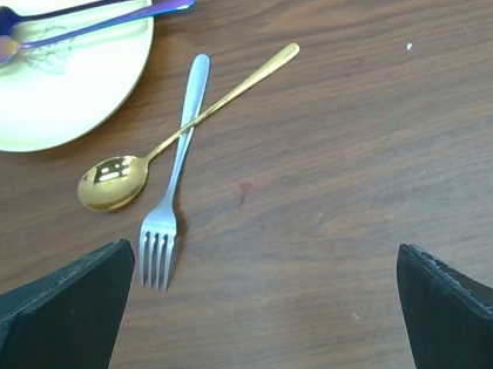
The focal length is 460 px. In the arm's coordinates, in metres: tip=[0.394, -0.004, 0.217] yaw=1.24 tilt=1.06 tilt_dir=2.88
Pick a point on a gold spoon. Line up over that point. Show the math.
Gold spoon: at (117, 178)
Where the gripper would land: (304, 269)
Error right in the image: about -0.139 m
Error up in the image: about 0.066 m
Image right, in the arm's axes = (cos(yaw), sin(yaw)) = (cos(1.24), sin(1.24)) = (0.325, 0.946)
Image up, in the arm's axes = (-sin(yaw), cos(yaw)) = (-0.946, 0.325)
Move = error right * image right + error up * image up = -0.139 * (0.325, 0.946) + 0.066 * (-0.946, 0.325) = (-0.108, -0.110) m
New position = tip + move = (0.394, -0.004) + (-0.108, -0.110) = (0.286, -0.114) m
Distance to move = sqrt((-0.108)^2 + (-0.110)^2) = 0.154 m
Already lined up (within 0.02 m)? 0.154 >= 0.02, so no
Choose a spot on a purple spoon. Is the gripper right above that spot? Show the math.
Purple spoon: at (0, 22)
Where the gripper would land: (304, 269)
Error right in the image: about -0.248 m
Error up in the image: about 0.199 m
Image right, in the arm's axes = (cos(yaw), sin(yaw)) = (cos(1.24), sin(1.24)) = (0.325, 0.946)
Image up, in the arm's axes = (-sin(yaw), cos(yaw)) = (-0.946, 0.325)
Move = error right * image right + error up * image up = -0.248 * (0.325, 0.946) + 0.199 * (-0.946, 0.325) = (-0.269, -0.170) m
New position = tip + move = (0.394, -0.004) + (-0.269, -0.170) = (0.125, -0.174) m
Distance to move = sqrt((-0.269)^2 + (-0.170)^2) = 0.318 m
Lined up (within 0.02 m)? 0.318 >= 0.02, so no
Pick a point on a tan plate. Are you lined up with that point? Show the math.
Tan plate: at (60, 90)
Where the gripper would land: (304, 269)
Error right in the image: about -0.202 m
Error up in the image: about 0.146 m
Image right, in the arm's axes = (cos(yaw), sin(yaw)) = (cos(1.24), sin(1.24)) = (0.325, 0.946)
Image up, in the arm's axes = (-sin(yaw), cos(yaw)) = (-0.946, 0.325)
Move = error right * image right + error up * image up = -0.202 * (0.325, 0.946) + 0.146 * (-0.946, 0.325) = (-0.204, -0.144) m
New position = tip + move = (0.394, -0.004) + (-0.204, -0.144) = (0.190, -0.148) m
Distance to move = sqrt((-0.204)^2 + (-0.144)^2) = 0.250 m
Lined up (within 0.02 m)? 0.250 >= 0.02, so no
